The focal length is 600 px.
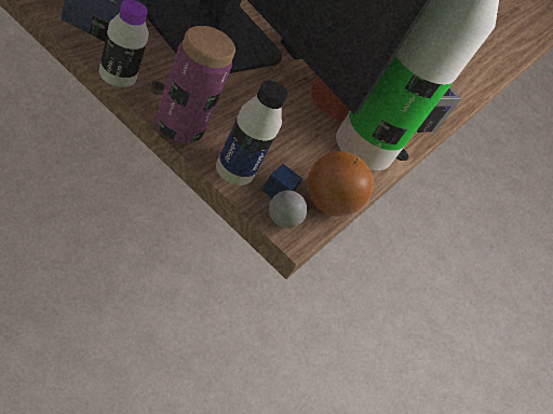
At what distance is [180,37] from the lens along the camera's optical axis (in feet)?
2.723

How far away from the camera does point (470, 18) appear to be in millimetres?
653

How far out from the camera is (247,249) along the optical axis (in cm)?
157.4

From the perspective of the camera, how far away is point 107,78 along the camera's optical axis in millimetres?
725

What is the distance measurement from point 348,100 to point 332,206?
0.134 metres

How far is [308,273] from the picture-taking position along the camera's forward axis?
5.258 ft

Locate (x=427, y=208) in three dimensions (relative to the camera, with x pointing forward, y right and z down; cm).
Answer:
(197.4, 49.0, 0.5)

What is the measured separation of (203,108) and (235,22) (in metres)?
0.294

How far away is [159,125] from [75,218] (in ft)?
2.677

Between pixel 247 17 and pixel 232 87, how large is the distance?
0.567ft

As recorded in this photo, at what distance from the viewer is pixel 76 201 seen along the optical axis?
1462mm

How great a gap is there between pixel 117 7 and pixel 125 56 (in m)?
0.083

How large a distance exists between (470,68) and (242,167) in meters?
0.641

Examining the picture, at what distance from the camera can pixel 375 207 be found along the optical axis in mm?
1878

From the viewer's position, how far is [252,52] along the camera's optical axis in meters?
0.873

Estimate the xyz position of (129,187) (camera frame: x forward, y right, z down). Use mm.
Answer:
(1553, -383, -52)

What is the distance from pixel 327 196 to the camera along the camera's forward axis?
686 mm

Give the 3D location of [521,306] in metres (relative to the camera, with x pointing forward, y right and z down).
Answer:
(1.843, 0.737, 0.301)
